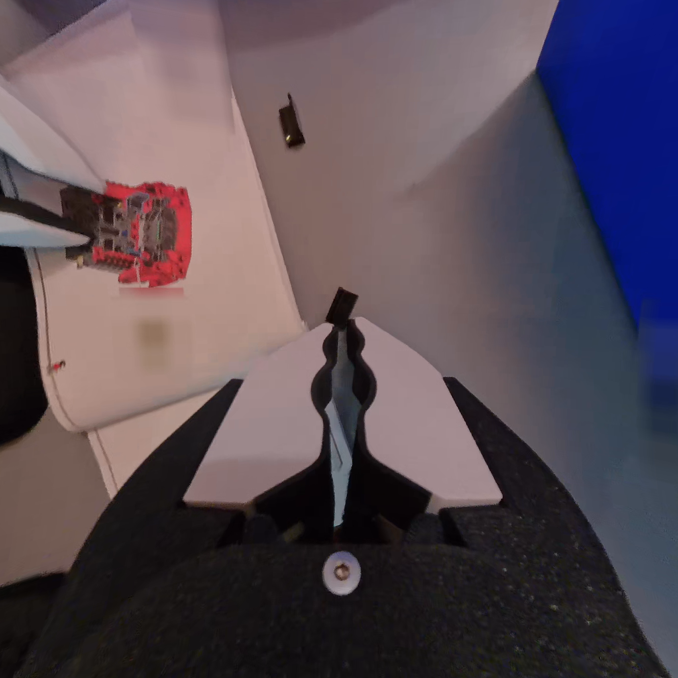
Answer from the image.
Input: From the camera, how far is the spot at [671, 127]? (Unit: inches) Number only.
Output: 3.2
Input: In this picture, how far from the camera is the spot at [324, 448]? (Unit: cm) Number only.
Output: 7.3
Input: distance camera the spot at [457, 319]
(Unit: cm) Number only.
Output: 13.8
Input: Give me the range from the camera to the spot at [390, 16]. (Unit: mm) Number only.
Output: 142
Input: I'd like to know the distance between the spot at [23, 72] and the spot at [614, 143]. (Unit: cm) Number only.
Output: 26.9
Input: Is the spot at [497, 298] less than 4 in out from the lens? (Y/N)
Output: N.
